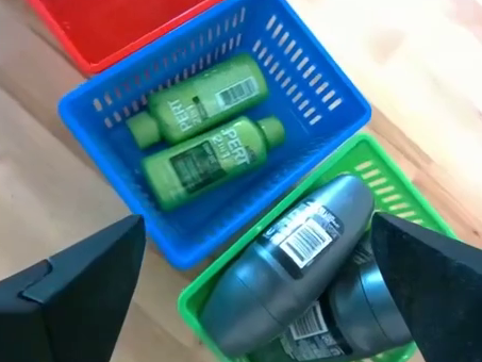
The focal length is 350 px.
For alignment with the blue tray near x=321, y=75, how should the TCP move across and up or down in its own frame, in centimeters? right 4.7 centimeters / up 3.7 centimeters
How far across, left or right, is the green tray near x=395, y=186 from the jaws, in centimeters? right 9.1 centimeters
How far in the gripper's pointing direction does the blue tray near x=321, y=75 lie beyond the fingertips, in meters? 0.142 meters
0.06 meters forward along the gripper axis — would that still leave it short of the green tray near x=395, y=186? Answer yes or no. yes
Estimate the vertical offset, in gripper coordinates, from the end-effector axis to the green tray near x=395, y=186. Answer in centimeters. down 2.8 centimeters
